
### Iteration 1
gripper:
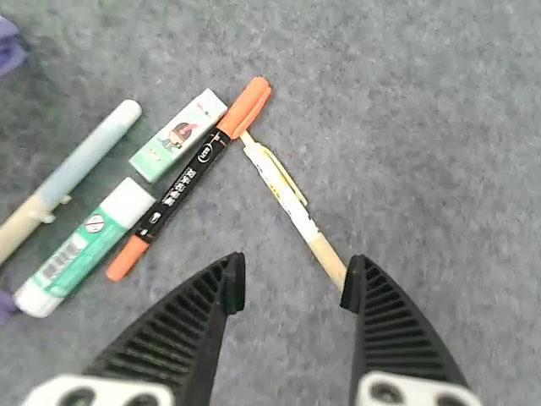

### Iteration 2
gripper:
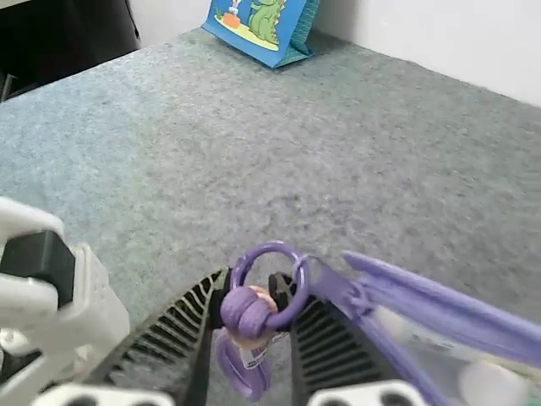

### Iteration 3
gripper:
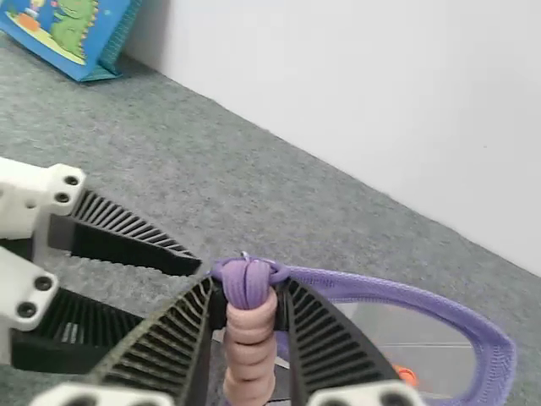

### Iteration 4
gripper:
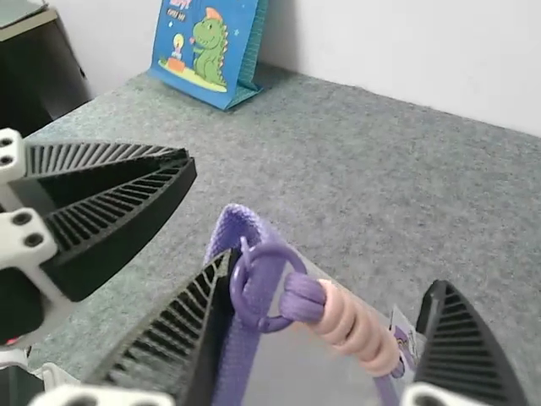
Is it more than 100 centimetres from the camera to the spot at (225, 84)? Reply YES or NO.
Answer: NO
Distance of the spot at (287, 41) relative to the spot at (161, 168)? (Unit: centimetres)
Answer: 56 centimetres
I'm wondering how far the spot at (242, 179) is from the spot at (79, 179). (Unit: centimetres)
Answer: 35 centimetres
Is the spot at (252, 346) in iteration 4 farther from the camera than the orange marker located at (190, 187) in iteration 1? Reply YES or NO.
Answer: NO
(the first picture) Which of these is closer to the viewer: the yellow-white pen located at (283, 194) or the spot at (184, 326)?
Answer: The spot at (184, 326)
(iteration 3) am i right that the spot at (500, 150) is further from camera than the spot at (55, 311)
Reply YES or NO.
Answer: YES
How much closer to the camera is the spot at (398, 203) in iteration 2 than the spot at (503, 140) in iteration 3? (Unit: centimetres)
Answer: 13 centimetres
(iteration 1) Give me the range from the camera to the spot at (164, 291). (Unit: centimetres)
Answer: 22 centimetres
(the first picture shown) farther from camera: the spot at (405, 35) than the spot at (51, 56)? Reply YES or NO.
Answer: YES
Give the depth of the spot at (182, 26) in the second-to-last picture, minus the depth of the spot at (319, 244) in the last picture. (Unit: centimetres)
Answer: 16 centimetres
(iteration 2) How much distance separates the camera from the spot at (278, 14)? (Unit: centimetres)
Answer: 54 centimetres
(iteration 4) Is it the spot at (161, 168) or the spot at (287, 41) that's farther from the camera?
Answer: The spot at (287, 41)
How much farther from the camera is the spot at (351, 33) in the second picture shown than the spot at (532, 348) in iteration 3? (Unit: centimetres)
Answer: 18 centimetres
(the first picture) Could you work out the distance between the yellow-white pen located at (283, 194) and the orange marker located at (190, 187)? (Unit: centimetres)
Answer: 5 centimetres
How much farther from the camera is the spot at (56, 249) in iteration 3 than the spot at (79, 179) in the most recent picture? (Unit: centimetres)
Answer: 3 centimetres
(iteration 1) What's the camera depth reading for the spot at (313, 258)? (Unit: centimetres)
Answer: 23 centimetres
